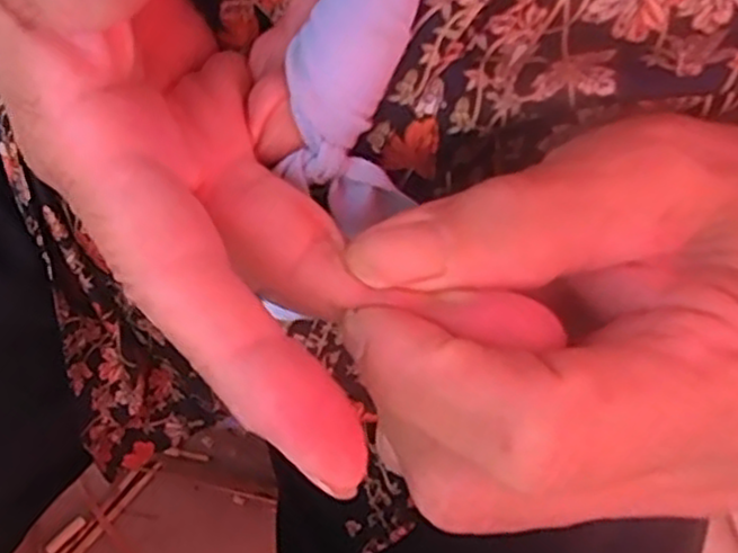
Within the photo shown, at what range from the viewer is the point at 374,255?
152 millimetres

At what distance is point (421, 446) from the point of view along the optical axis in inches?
5.87

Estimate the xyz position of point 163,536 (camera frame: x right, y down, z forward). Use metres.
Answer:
(-0.184, 0.233, 0.686)

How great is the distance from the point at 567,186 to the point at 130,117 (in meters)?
0.082

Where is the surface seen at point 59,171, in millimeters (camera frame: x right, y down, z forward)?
(-60, -20, 142)

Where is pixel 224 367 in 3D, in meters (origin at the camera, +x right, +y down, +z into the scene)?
(-0.024, 0.015, 0.127)

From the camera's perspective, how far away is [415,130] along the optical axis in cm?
18.9

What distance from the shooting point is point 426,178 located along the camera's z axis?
19.9 cm

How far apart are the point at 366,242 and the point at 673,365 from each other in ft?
0.178

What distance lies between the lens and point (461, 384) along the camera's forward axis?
13.4cm

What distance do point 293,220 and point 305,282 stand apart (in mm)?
14

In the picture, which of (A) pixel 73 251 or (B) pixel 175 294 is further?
(A) pixel 73 251

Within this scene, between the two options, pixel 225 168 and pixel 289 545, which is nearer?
pixel 225 168

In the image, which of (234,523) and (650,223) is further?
(234,523)

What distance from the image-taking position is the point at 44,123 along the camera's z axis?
0.466 ft

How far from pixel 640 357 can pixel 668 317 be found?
1.5cm

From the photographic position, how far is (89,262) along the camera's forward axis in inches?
11.98

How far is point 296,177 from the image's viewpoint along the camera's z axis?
0.597ft

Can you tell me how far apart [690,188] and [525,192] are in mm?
33

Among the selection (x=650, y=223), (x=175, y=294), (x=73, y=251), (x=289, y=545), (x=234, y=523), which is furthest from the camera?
(x=234, y=523)

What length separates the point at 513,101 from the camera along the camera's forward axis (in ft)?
0.588

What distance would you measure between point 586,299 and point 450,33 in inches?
2.50

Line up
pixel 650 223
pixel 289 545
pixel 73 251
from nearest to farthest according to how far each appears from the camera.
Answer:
pixel 650 223 → pixel 73 251 → pixel 289 545
